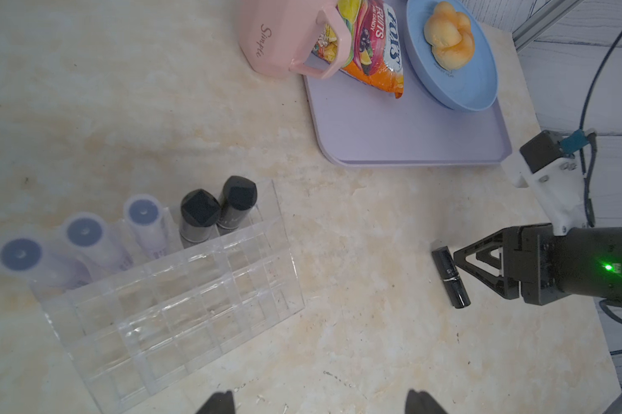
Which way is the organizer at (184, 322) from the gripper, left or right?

left

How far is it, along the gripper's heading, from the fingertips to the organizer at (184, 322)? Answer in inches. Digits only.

4.3

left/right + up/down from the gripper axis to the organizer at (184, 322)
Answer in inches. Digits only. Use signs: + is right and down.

-4.0, 2.6

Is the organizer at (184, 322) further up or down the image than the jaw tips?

up

